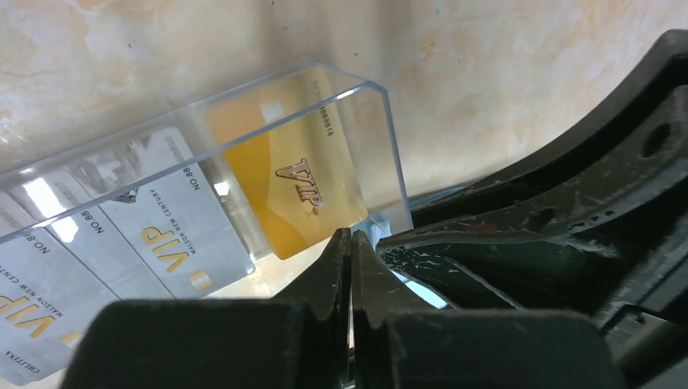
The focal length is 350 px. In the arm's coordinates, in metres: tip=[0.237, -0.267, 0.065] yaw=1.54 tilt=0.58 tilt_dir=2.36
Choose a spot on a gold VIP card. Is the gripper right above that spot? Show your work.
Gold VIP card: pixel (292, 165)
Spot straight below the gripper: (320, 203)
Error right in the picture: about -0.013 m
Error up in the picture: about 0.023 m
Picture right, in the arm's axes = (cos(yaw), sin(yaw)) = (cos(1.54), sin(1.54)) = (0.031, 1.000)
Picture up, in the arm's axes = (-sin(yaw), cos(yaw)) = (-1.000, 0.031)
Move = error right * picture right + error up * picture up = -0.013 * (0.031, 1.000) + 0.023 * (-1.000, 0.031) = (-0.023, -0.012) m
Goal = tip + move = (0.237, -0.267) + (-0.023, -0.012) = (0.214, -0.279) m
Length of the move = sqrt((-0.023)^2 + (-0.012)^2) = 0.026 m
Lined up (within 0.02 m)? 0.026 >= 0.02, so no
